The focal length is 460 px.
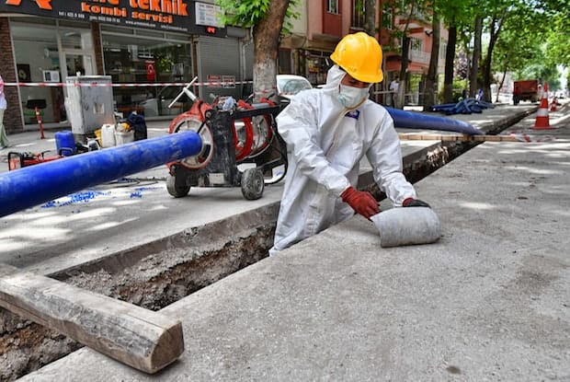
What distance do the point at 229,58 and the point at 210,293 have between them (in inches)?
603

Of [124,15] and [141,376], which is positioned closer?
[141,376]

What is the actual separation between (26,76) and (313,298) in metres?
12.3

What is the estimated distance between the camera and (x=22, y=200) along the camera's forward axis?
8.86 ft

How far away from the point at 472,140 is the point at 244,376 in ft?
23.4

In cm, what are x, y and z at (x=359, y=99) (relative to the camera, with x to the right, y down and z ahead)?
(49, -59, 296)

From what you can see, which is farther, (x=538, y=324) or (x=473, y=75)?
(x=473, y=75)

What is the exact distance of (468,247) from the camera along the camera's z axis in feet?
8.74

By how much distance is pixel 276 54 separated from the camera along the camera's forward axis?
736cm

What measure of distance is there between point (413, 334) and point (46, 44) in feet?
42.9

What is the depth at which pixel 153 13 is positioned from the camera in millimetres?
13430

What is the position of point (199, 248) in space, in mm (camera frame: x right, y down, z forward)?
(-632, 423, 3385)

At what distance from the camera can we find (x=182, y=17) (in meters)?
14.3

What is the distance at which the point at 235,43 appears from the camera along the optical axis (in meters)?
16.5

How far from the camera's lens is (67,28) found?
12250mm

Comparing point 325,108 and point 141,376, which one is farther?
point 325,108

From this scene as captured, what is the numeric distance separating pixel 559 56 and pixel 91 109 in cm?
5323

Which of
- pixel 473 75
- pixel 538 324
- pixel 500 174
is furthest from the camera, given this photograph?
pixel 473 75

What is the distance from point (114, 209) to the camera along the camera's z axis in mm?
4051

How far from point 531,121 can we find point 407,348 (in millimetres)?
14395

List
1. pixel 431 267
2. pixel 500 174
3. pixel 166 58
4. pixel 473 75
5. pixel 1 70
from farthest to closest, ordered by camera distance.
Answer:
pixel 473 75 → pixel 166 58 → pixel 1 70 → pixel 500 174 → pixel 431 267

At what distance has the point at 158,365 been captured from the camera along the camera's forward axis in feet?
4.91

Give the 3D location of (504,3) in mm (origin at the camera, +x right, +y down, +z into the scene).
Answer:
(7708, -6593, 16016)
